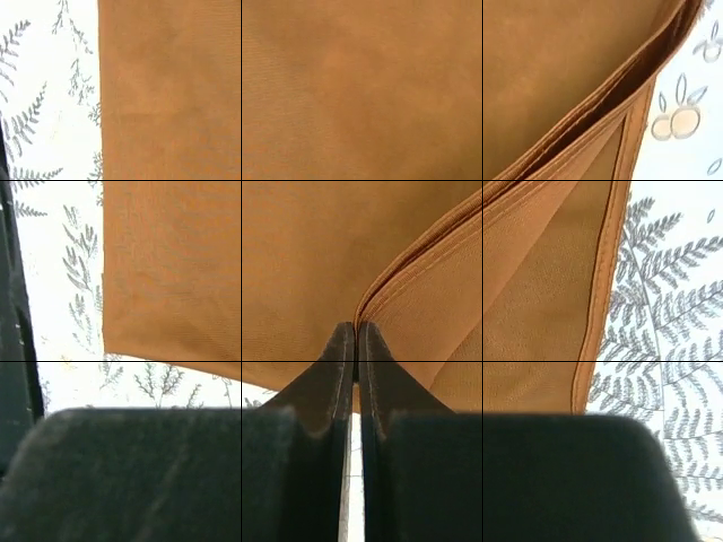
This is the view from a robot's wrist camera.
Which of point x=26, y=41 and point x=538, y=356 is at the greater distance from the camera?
Point x=26, y=41.
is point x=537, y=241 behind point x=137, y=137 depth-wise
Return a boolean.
False
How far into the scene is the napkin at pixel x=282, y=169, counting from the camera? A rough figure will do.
199 mm.
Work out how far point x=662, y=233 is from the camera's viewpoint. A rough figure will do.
174 mm.
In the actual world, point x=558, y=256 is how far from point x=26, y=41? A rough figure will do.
277 mm.
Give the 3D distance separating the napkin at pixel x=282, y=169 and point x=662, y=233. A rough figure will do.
160 mm.
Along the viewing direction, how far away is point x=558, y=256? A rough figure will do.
183 mm.
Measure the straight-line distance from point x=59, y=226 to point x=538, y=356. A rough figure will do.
254 mm.
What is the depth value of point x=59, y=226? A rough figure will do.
240 mm.
